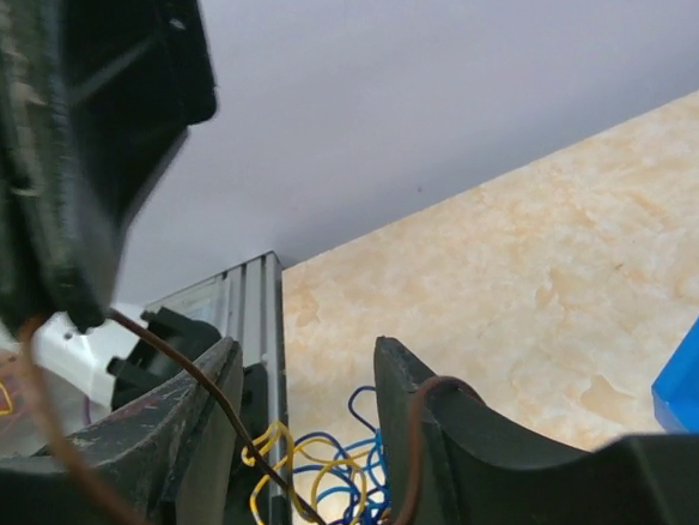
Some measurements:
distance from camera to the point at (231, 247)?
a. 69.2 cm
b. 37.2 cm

a

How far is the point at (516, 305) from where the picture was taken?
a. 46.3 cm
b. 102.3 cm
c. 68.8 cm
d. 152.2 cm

a

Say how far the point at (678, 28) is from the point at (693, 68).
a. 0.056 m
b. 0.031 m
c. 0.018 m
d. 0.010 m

a

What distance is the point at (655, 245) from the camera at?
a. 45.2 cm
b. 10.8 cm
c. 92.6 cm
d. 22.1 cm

a

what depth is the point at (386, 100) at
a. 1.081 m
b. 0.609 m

b

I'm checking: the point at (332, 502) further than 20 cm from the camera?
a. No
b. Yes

b

